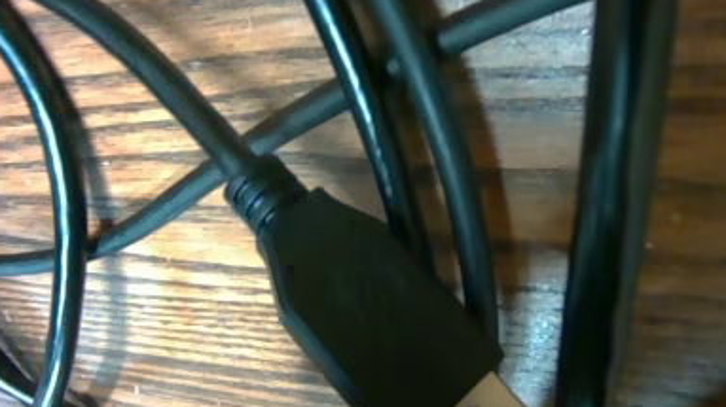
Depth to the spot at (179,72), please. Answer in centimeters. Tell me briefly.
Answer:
8.3 cm from the camera.
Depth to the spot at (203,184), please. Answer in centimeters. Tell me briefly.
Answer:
9.3 cm from the camera.
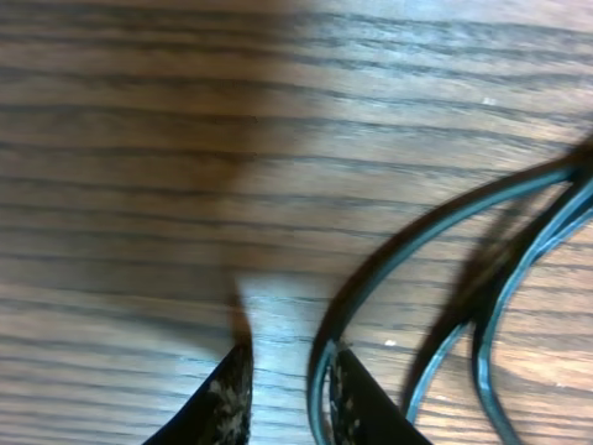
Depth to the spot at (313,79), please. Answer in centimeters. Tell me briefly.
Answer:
7.1 cm from the camera.
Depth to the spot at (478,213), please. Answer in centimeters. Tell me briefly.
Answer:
8.5 cm from the camera.
